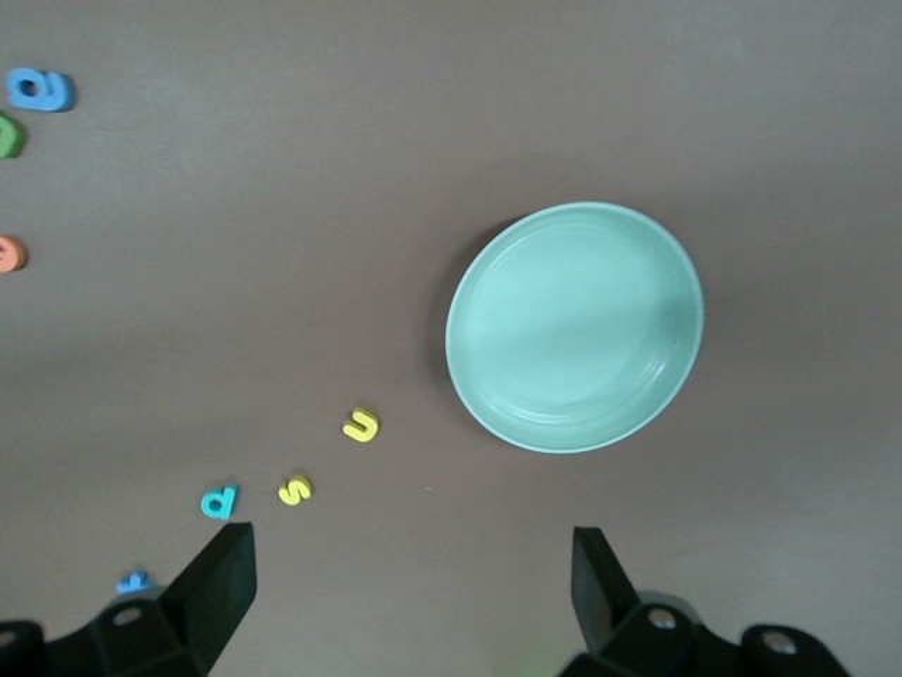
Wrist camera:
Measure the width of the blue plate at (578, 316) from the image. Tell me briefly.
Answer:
19.7 centimeters, roughly.
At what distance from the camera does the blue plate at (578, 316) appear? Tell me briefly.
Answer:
Looks like 42.9 centimeters.
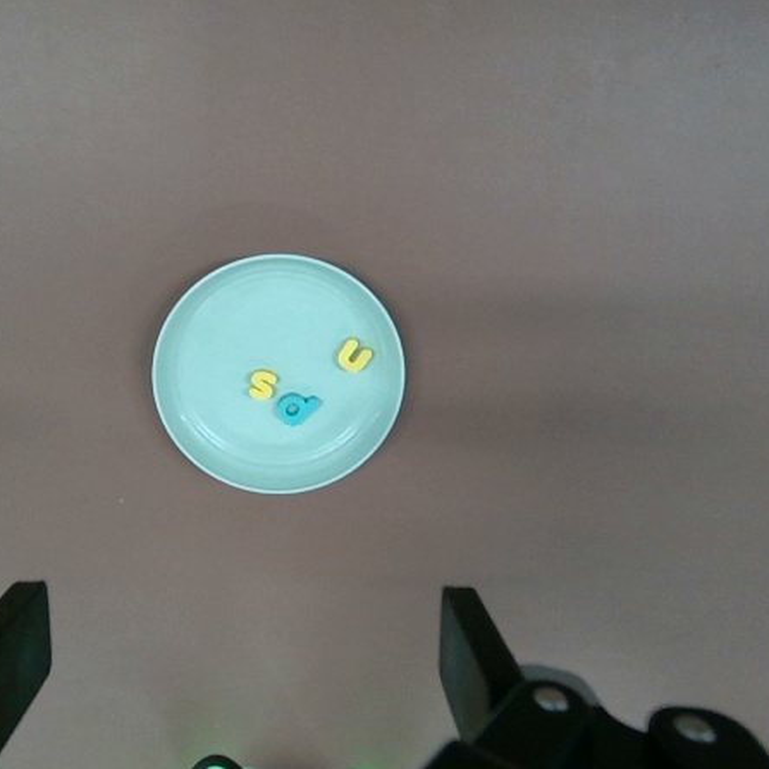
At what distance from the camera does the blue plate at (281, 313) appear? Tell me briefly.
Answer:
Looks like 52.9 centimeters.
